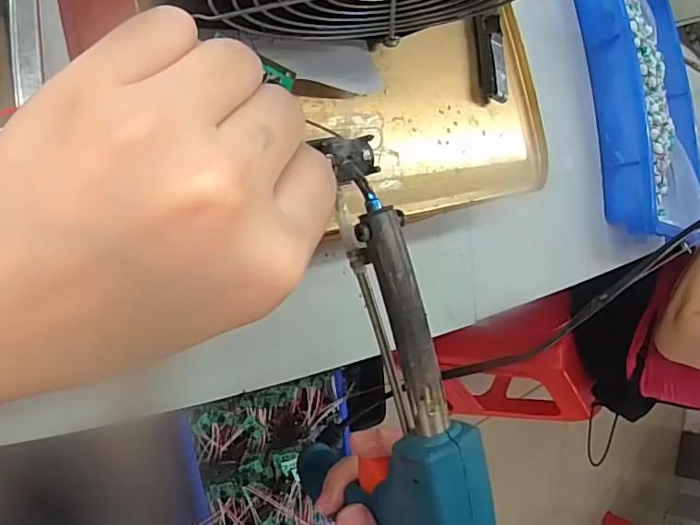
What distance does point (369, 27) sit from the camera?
20.3cm

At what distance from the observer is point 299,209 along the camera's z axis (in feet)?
0.418

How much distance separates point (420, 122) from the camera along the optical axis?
255mm

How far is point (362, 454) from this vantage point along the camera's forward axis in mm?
238

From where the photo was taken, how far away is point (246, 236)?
0.108m

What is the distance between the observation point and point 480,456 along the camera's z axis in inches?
7.68

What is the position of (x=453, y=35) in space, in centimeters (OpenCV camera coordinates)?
(6.1, -11.5, 28.0)

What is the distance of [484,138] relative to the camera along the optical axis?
0.287 m

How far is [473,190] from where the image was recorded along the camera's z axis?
0.278 metres

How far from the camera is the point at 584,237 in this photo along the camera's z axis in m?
0.489
